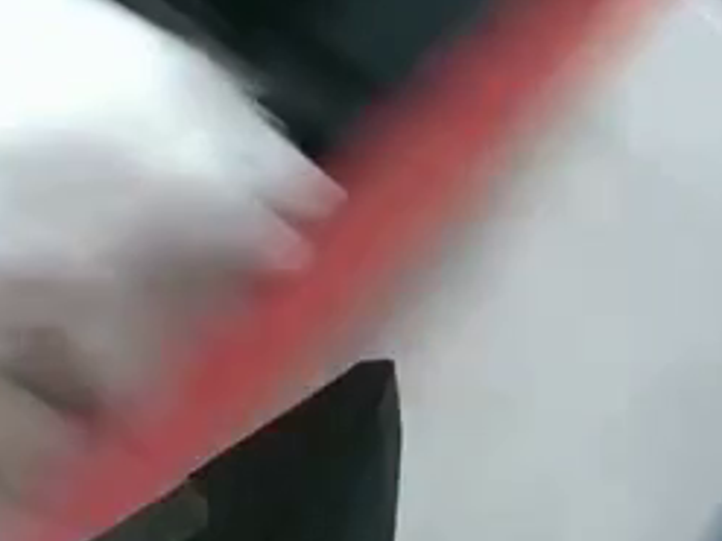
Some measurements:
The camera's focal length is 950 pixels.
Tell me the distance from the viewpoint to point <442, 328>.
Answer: 49.4 cm
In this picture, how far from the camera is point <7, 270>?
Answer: 30.0 cm
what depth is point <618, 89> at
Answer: 62.2 cm
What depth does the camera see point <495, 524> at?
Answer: 44.9 cm
